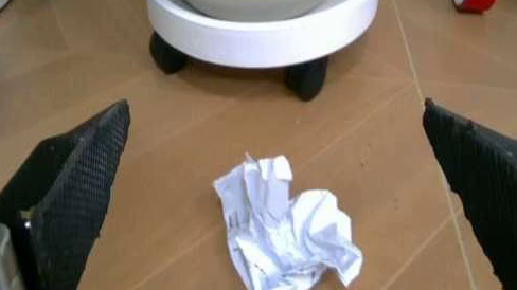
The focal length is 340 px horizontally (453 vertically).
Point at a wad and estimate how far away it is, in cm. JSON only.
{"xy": [285, 245], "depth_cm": 33.0}
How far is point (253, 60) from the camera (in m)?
0.45
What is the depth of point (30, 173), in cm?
8.3
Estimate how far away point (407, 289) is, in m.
0.33
